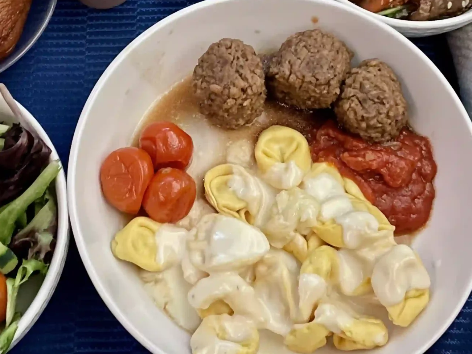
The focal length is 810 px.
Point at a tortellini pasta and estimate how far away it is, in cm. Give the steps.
Pixel: (275, 257)
Endpoints: (111, 246), (425, 271)
Span in the image = √((425 − 111)² + (271 − 246)²) = 315 px
Real span ≈ 15.9 cm
Distance = focal length × real span ÷ span in the image = 810 × 15.9 ÷ 315 = 40.9 cm
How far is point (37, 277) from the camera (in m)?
0.401
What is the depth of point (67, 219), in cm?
39.4
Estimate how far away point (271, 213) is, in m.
0.425
